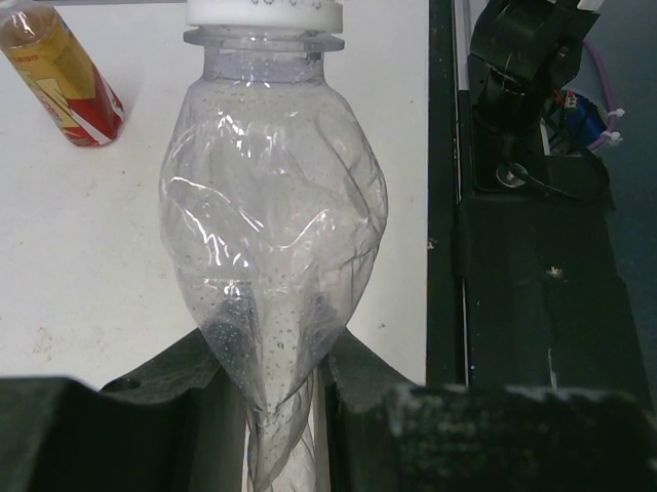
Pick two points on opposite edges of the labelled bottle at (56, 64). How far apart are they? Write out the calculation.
True span ≈ 6.6 cm
Edge pixels: (28, 85), (81, 47)
Span in the image = √((81 − 28)² + (85 − 47)²) = 65 px
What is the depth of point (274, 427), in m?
0.087
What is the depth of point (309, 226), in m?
0.083
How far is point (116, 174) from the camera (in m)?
0.504
